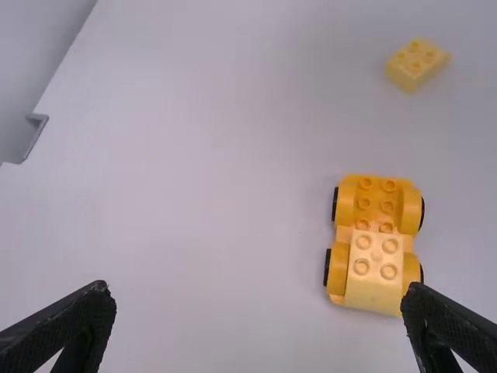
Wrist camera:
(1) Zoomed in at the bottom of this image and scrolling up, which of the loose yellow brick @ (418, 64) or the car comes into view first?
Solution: The car
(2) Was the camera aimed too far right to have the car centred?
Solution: No
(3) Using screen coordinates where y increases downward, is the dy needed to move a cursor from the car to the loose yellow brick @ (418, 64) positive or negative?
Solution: Negative
